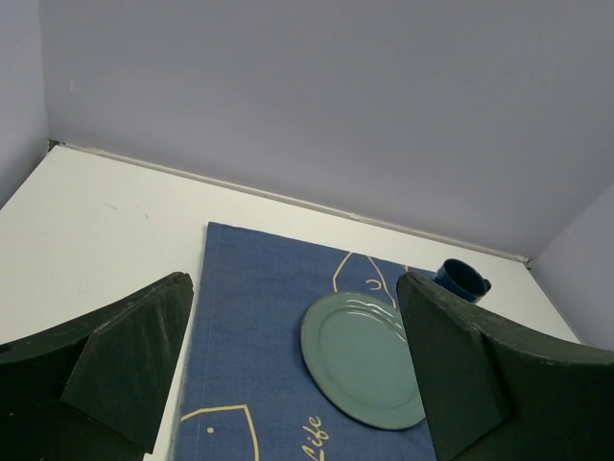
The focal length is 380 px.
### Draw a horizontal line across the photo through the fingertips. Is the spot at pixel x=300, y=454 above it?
No.

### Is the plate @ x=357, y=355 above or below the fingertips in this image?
In the image, the plate @ x=357, y=355 is below the fingertips.

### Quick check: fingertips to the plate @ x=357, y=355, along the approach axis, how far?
12.5 cm forward.

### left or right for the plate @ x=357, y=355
My answer: right.

